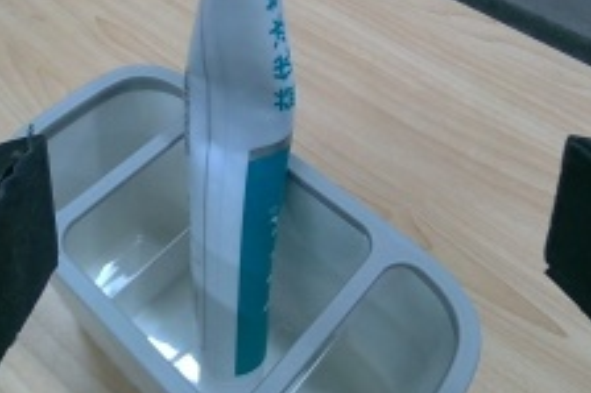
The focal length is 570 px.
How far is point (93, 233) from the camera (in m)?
0.183
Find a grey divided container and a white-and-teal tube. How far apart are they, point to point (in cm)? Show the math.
Grey divided container: pixel (407, 333), depth ≈ 18.1 cm
White-and-teal tube: pixel (246, 135), depth ≈ 17.0 cm
Offset in the image plane ≈ 8.1 cm
Depth offset = 18.1 - 17.0 = 1.1 cm
Straight-line distance = √(offset in the image plane² + depth offset²) = √(8.1² + 1.1²) = 8.2 cm
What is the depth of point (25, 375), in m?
0.250
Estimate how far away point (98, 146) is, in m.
0.216
